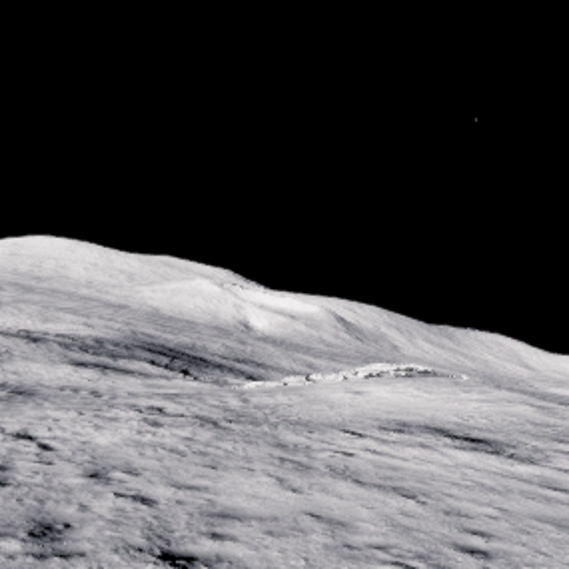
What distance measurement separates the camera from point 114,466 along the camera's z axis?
1426cm

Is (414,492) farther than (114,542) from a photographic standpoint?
Yes

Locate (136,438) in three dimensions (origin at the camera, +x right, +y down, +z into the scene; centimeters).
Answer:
(-398, 442, 1829)

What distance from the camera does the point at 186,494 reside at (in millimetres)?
11828

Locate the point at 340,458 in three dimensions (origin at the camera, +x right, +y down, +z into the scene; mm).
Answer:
(1502, 4574, 16111)

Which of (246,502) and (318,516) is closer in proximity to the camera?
(318,516)

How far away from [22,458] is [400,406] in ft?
49.4

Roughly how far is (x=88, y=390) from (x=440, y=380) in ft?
59.9

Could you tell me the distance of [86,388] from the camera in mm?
36187

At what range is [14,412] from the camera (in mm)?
23741

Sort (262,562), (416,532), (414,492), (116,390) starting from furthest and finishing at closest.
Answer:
(116,390)
(414,492)
(416,532)
(262,562)

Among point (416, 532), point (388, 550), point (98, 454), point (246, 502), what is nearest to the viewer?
point (388, 550)

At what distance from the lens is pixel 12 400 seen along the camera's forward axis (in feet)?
92.6

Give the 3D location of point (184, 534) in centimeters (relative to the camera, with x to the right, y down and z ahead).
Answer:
(-140, 370, 937)

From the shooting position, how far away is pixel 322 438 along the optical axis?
19.2 metres

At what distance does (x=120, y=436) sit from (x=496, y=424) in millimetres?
12794

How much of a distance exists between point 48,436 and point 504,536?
13011mm

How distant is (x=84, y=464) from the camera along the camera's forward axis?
47.2ft

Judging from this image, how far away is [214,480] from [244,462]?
214 centimetres

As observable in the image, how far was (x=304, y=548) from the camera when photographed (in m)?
8.82

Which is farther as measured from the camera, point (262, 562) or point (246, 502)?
point (246, 502)

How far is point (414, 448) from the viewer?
706 inches

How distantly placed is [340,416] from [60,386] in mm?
19323
